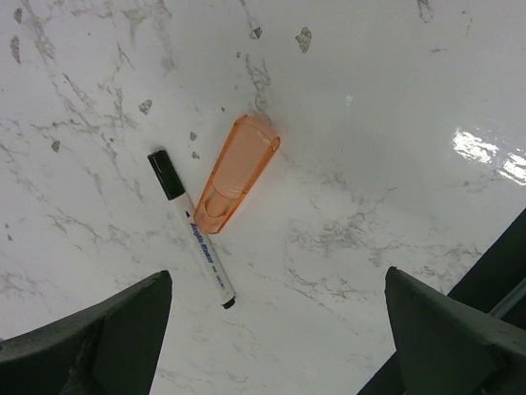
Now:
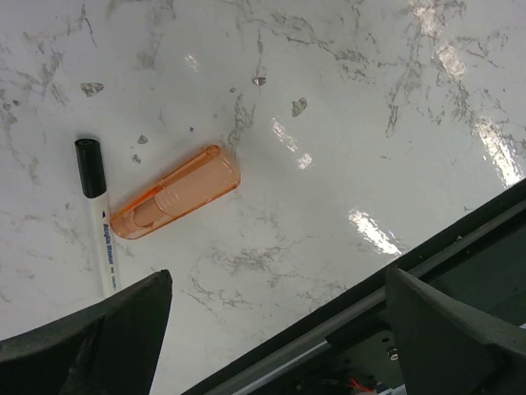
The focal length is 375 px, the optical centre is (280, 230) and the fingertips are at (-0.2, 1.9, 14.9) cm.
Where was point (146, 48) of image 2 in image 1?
[163, 53]
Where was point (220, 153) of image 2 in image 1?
[246, 119]
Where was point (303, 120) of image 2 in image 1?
[316, 52]
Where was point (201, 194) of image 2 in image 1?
[246, 167]
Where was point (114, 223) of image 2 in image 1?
[197, 220]
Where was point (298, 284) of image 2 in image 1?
[409, 258]
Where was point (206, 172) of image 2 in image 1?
[240, 143]
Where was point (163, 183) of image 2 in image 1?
[214, 168]
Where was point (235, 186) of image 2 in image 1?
[273, 149]
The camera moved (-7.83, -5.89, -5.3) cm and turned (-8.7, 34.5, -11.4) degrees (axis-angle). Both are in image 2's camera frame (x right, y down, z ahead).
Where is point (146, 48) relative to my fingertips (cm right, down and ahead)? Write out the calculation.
Same point in image 1: (163, 53)
Lens distortion: small
Corrected for the turn = (163, 53) rotated by (8.7, -34.5, 11.4) degrees = (-154, -212)
Disparity in x = -154 - 146 = -300 px
Pixels from centre = -154 - 280 = -434 px
Depth = (focal length * move right - pixels from centre * move ahead) / disparity = (375 * (-7.83) - (-434) * (-5.3)) / (-300) = (-2936.25 - 2300.2) / (-300) = -5236.45 / (-300) = 17.5 cm
Right of the camera ~ -6.4 cm
Down from the camera ~ -8.6 cm
From the fingertips = (right, down, depth) - fingertips = (-6.4, -8.6, 17.5) - (-0.2, 1.9, 14.9) = (-6.2, -10.5, 2.6) cm
Would closing now pinch that exact spot? no
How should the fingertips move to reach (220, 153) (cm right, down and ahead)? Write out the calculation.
Same point in image 1: (246, 119)
Lens distortion: small
Corrected for the turn = (246, 119) rotated by (8.7, -34.5, 11.4) degrees = (0, -24)
Disparity in x = 0 - 220 = -220 px
Pixels from centre = 0 - 280 = -280 px
Depth = (focal length * move right - pixels from centre * move ahead) / disparity = (375 * (-7.83) - (-280) * (-5.3)) / (-220) = (-2936.25 - 1484) / (-220) = -4420.25 / (-220) = 20.1 cm
Right of the camera = (x - centre x) * depth / focal length = (220 - 280) * 20.1 / 375 = -3.2 cm
Down from the camera = (y - centre y) * depth / focal length = (153 - 230) * 20.1 / 375 = -4.1 cm
From the fingertips = (right, down, depth) - fingertips = (-3.2, -4.1, 20.1) - (-0.2, 1.9, 14.9) = (-3.0, -6.0, 5.2) cm
Would closing now pinch that exact spot? no
